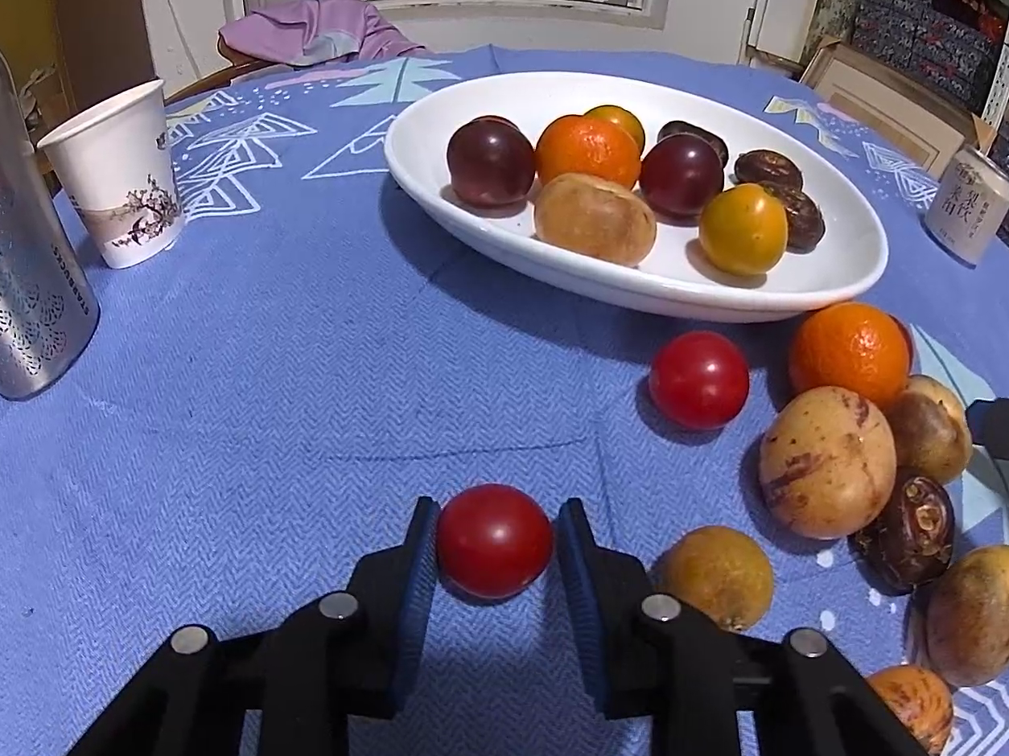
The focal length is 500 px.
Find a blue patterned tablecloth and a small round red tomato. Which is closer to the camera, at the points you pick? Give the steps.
Blue patterned tablecloth: at (249, 443), depth ≈ 13.9 cm
Small round red tomato: at (494, 541), depth ≈ 10.4 cm
Depths: 10.4 < 13.9
Closer to the camera: small round red tomato
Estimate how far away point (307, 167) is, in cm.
25.6
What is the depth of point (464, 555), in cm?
10.5
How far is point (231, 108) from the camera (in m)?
0.34
